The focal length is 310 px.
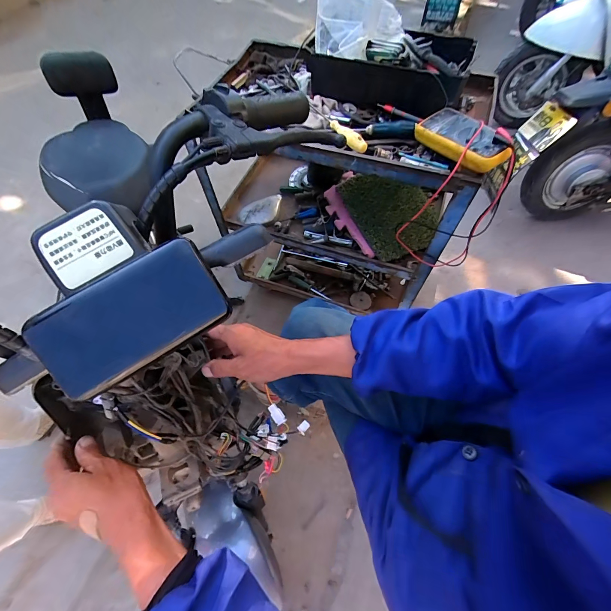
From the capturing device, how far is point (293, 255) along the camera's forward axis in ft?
4.00

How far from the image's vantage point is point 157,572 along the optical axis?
28.5 centimetres

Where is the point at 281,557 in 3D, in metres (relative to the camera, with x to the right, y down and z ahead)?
(-0.067, 0.698, 0.848)

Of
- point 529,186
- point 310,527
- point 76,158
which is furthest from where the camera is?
point 529,186

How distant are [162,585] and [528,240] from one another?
158.3 cm

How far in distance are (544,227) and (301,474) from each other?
1.40 metres

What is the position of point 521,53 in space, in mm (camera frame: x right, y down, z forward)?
(1024, -1194, 1448)

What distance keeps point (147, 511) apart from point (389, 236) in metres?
0.77

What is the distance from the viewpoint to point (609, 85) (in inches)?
38.34

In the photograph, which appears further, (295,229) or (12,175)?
(12,175)

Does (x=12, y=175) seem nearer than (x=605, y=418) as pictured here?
No

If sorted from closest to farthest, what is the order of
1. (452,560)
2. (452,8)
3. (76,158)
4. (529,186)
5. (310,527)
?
1. (452,560)
2. (76,158)
3. (310,527)
4. (529,186)
5. (452,8)

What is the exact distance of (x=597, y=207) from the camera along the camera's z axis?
3.981ft

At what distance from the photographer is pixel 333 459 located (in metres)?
0.97

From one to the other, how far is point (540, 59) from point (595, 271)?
105.4 cm

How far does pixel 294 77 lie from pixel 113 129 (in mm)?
450

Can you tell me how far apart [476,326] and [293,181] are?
2.748 ft

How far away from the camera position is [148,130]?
1.77m

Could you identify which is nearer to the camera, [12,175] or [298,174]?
[298,174]

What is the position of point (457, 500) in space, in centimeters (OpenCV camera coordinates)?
(18.4, 23.5, 37.0)

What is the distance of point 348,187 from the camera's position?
0.90m

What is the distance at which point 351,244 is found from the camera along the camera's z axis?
2.897 feet

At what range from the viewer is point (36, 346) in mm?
253
